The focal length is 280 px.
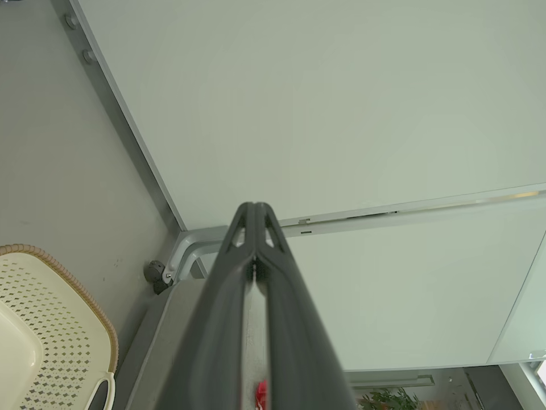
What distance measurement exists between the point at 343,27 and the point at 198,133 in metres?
0.42

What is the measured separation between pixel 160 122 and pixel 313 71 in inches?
16.19

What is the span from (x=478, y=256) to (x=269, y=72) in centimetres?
91.6

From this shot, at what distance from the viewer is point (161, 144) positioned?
0.76 m

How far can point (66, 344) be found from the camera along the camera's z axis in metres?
0.46

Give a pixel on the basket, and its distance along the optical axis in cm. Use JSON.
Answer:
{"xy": [24, 318], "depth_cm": 42.6}

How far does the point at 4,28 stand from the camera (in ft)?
1.49

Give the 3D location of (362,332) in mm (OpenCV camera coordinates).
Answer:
(392, 562, 1288)

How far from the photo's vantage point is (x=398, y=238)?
95.7 cm

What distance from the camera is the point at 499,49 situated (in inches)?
24.17

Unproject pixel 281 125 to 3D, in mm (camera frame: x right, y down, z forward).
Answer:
(22, -206, 725)

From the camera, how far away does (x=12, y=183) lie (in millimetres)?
452

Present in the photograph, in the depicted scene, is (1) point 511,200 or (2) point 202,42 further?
(1) point 511,200

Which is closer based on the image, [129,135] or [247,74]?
[247,74]

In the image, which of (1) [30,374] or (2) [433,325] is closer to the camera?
(1) [30,374]

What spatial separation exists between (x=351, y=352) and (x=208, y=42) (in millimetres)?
1437

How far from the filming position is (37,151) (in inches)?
19.97

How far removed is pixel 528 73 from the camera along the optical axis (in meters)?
0.64
